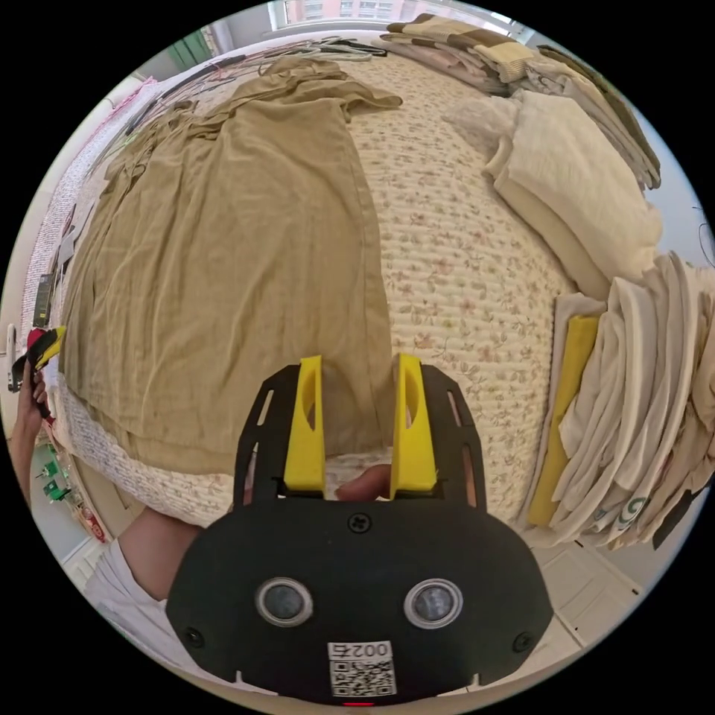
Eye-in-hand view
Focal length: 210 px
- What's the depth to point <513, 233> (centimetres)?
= 19.7
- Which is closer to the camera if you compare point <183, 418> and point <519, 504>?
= point <183, 418>
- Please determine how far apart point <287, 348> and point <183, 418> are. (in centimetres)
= 16.1
